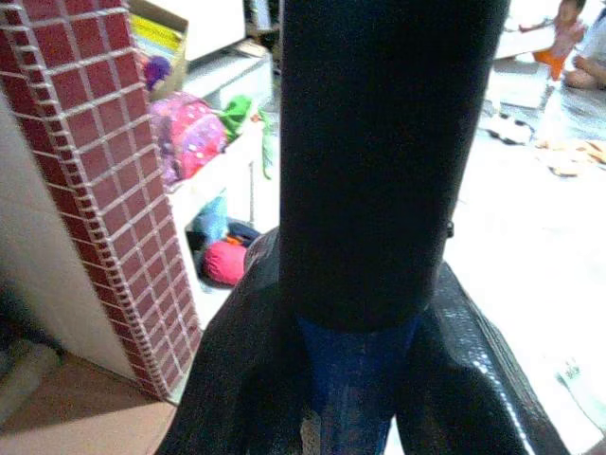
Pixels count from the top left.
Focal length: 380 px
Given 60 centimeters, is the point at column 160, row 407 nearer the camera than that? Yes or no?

No

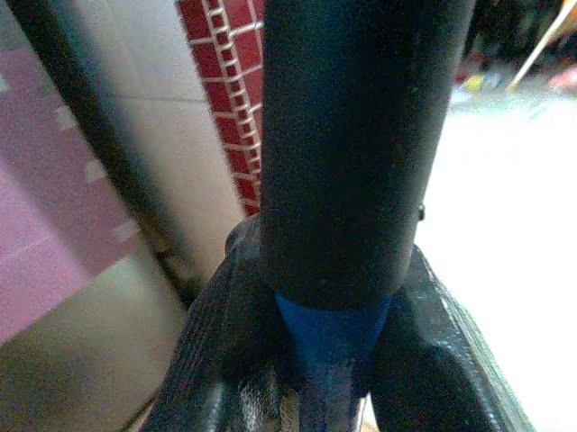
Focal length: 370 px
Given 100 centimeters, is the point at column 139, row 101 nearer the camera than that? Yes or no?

Yes

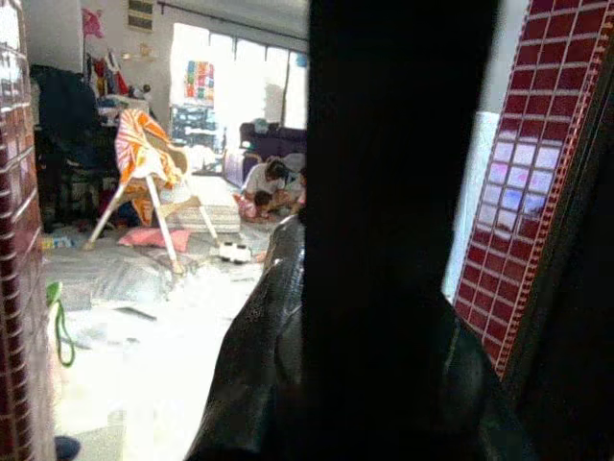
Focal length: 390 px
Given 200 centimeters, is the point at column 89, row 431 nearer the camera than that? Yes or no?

Yes

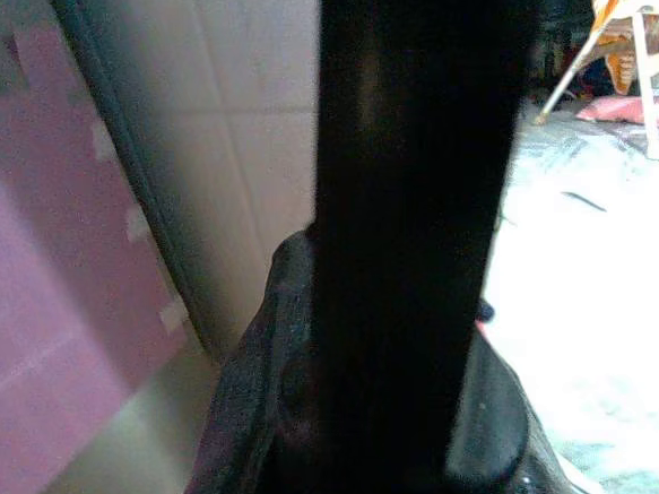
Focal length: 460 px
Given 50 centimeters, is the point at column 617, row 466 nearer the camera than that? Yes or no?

No

